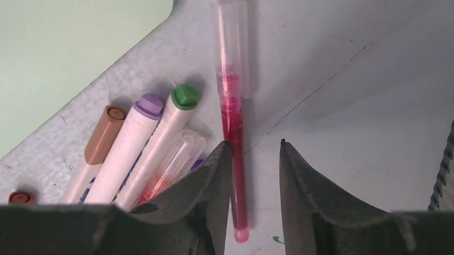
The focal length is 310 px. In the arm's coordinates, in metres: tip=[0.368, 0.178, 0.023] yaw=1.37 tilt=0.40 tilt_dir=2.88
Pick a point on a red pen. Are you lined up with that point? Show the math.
Red pen: at (229, 10)
Going straight down, the gripper lands at: (254, 134)
Offset right in the picture ~ -0.011 m
Offset up in the picture ~ 0.062 m
Picture right, in the arm's axes = (cos(yaw), sin(yaw)) = (cos(1.37), sin(1.37)) = (0.199, 0.980)
Picture up, in the arm's axes = (-sin(yaw), cos(yaw)) = (-0.980, 0.199)
Move = offset right * picture right + offset up * picture up = -0.011 * (0.199, 0.980) + 0.062 * (-0.980, 0.199) = (-0.063, 0.002) m
Goal = tip + move = (0.368, 0.178) + (-0.063, 0.002) = (0.305, 0.180) m
Length of the move = sqrt((-0.063)**2 + 0.002**2) = 0.063 m
Lined up (within 0.02 m)? 0.063 >= 0.02, so no
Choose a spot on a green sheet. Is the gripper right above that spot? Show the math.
Green sheet: at (62, 0)
Going straight down, the gripper lands at: (254, 134)
Offset right in the picture ~ -0.077 m
Offset up in the picture ~ 0.066 m
Picture right, in the arm's axes = (cos(yaw), sin(yaw)) = (cos(1.37), sin(1.37)) = (0.199, 0.980)
Picture up, in the arm's axes = (-sin(yaw), cos(yaw)) = (-0.980, 0.199)
Move = offset right * picture right + offset up * picture up = -0.077 * (0.199, 0.980) + 0.066 * (-0.980, 0.199) = (-0.080, -0.062) m
Goal = tip + move = (0.368, 0.178) + (-0.080, -0.062) = (0.288, 0.116) m
Length of the move = sqrt((-0.080)**2 + (-0.062)**2) = 0.101 m
Lined up (within 0.02 m)? 0.101 >= 0.02, so no
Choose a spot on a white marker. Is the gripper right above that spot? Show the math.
White marker: at (140, 122)
Going straight down, the gripper lands at: (254, 134)
Offset right in the picture ~ -0.052 m
Offset up in the picture ~ 0.015 m
Picture right, in the arm's axes = (cos(yaw), sin(yaw)) = (cos(1.37), sin(1.37)) = (0.199, 0.980)
Picture up, in the arm's axes = (-sin(yaw), cos(yaw)) = (-0.980, 0.199)
Move = offset right * picture right + offset up * picture up = -0.052 * (0.199, 0.980) + 0.015 * (-0.980, 0.199) = (-0.025, -0.048) m
Goal = tip + move = (0.368, 0.178) + (-0.025, -0.048) = (0.343, 0.130) m
Length of the move = sqrt((-0.025)**2 + (-0.048)**2) = 0.054 m
Lined up (within 0.02 m)? 0.054 >= 0.02, so no
